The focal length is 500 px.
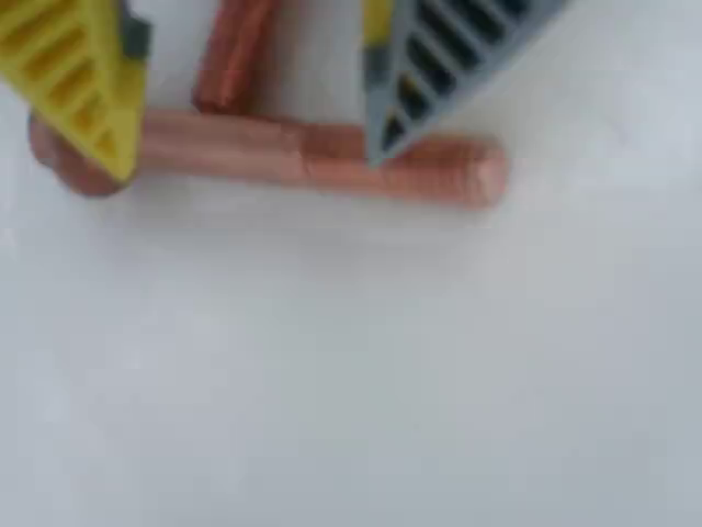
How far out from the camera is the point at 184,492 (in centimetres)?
14.1

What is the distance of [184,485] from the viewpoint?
141 mm

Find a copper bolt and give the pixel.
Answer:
[318, 165]
